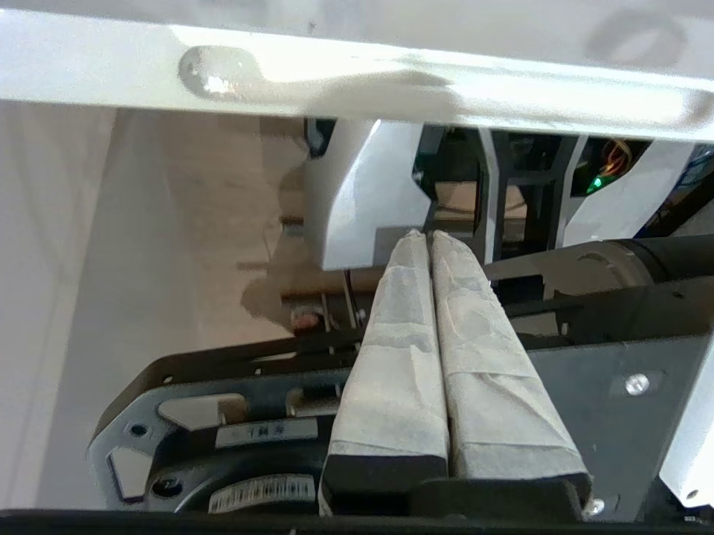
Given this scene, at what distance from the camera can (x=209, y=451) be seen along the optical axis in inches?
7.69

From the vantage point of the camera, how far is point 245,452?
0.634 ft

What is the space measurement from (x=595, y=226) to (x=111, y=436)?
77.4 centimetres

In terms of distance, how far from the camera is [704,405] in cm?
24.7

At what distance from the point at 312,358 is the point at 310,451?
3.7cm

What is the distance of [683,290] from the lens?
0.825ft

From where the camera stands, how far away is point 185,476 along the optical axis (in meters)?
0.19

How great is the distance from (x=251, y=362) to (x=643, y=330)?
187 mm

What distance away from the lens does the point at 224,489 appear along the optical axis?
19.1 cm

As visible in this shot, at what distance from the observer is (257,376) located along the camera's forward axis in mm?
198

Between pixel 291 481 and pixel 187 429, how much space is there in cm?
5.1

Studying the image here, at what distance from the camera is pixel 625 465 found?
25.7 centimetres

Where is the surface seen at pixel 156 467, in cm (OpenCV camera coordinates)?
(-8.0, 8.0, 19.6)

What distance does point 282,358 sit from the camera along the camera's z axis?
0.683ft

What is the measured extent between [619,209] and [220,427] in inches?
29.40

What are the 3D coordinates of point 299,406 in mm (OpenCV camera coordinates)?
(-24, 58, 204)

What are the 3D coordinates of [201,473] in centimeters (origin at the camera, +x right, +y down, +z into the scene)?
(-6.0, 8.1, 19.2)

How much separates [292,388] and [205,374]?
0.117 feet
